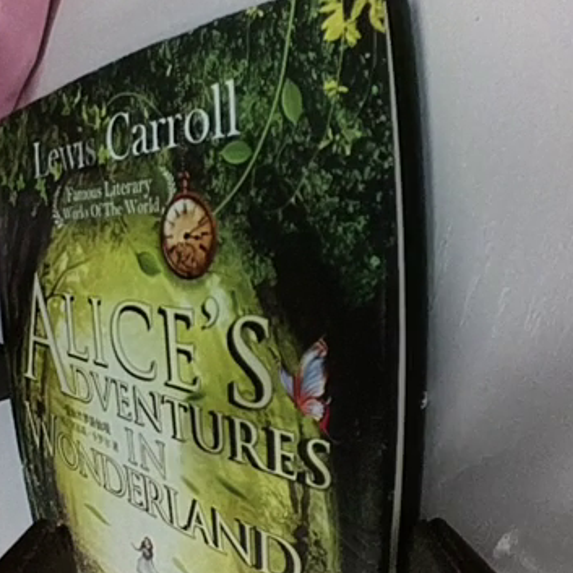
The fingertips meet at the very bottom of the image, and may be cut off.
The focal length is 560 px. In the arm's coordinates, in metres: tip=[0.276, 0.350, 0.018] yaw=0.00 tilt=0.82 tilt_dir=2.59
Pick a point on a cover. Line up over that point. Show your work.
Cover: at (232, 542)
Spot straight below the gripper: (296, 527)
Error right in the image ≈ -0.017 m
Error up in the image ≈ -0.011 m
Image right, in the arm's axes = (cos(yaw), sin(yaw)) = (cos(0.00), sin(0.00)) = (1.000, 0.000)
Image up, in the arm's axes = (-sin(yaw), cos(yaw)) = (0.000, 1.000)
Move = error right * image right + error up * image up = -0.017 * (1.000, 0.000) + (-0.011) * (0.000, 1.000) = (-0.017, -0.011) m
Target = tip + move = (0.276, 0.350) + (-0.017, -0.011) = (0.259, 0.339) m
Distance to move = sqrt((-0.017)^2 + (-0.011)^2) = 0.02025 m
Lined up before moving (within 0.02 m)? 0.02025 >= 0.02, so no
